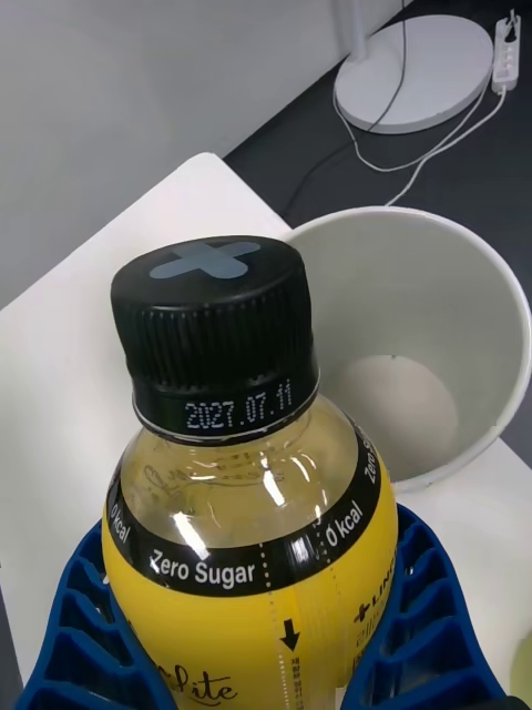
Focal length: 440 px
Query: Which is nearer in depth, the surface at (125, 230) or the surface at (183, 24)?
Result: the surface at (125, 230)
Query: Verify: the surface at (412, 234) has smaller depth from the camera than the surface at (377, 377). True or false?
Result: true
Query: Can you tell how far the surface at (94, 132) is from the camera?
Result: 1.45 m
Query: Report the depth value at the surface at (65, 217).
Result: 1.60 m
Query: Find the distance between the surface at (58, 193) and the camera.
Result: 1.52 m
